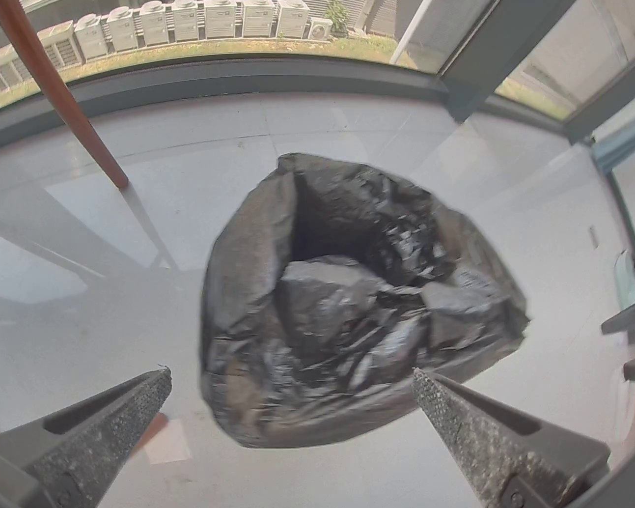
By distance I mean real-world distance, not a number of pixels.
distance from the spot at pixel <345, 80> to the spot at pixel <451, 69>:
42.6cm.
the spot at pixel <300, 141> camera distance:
54.1cm.
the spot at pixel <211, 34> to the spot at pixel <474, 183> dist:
79.8cm.
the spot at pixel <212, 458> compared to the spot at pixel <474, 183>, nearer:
The spot at pixel <212, 458>.
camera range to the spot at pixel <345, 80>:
59.6cm.
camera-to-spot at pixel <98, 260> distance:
34.4cm.
